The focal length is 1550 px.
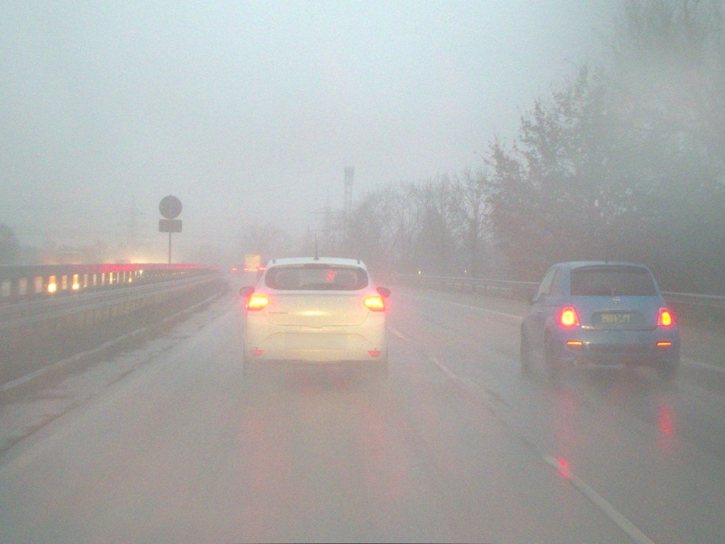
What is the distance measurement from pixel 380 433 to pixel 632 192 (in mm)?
4076

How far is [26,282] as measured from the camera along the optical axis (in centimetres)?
2253

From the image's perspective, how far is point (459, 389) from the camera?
1809cm

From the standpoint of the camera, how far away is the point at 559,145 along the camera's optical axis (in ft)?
59.0

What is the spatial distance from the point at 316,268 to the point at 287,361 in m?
1.11

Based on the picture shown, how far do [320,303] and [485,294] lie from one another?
2.16 m

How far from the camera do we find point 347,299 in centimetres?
1714

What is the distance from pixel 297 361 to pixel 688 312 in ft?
15.2

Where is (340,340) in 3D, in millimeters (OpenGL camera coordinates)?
(-243, -744, -17027)

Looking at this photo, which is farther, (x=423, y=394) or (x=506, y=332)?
(x=506, y=332)

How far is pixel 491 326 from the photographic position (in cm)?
1812

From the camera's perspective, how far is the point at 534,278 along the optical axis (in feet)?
59.5

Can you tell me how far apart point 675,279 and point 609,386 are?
4.76 feet

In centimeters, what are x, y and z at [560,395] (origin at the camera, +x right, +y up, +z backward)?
(229, -143, -1803)

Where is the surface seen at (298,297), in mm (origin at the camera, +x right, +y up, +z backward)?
(-711, -278, -17149)

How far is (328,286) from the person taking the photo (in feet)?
56.3

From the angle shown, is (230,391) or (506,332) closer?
(230,391)

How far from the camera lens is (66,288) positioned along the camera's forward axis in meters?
26.5

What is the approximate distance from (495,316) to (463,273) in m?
0.62

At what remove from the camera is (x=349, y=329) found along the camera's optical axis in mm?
17064
